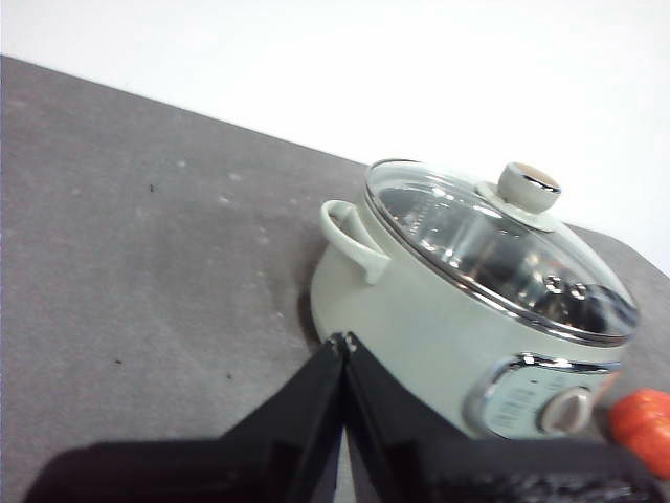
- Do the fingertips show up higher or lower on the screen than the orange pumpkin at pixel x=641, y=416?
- In the picture, the fingertips appear higher than the orange pumpkin at pixel x=641, y=416.
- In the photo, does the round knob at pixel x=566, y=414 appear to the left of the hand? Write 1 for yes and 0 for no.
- 0
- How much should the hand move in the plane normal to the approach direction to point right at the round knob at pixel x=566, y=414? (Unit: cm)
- In the gripper's own frame, pointing the fingers straight at the round knob at pixel x=566, y=414 calls for a shift of 14.7 cm right and 13.8 cm down.
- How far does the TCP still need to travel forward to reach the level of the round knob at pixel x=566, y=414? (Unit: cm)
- Approx. 14.2 cm.
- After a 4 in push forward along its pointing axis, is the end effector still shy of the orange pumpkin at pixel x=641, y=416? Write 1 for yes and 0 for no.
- 1
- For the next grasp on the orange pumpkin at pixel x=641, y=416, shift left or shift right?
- The orange pumpkin at pixel x=641, y=416? right.
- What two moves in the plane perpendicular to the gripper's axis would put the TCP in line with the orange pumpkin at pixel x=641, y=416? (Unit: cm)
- Move the gripper 27.1 cm right and 22.0 cm down.
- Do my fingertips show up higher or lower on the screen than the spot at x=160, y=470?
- In the image, the fingertips appear higher than the spot at x=160, y=470.
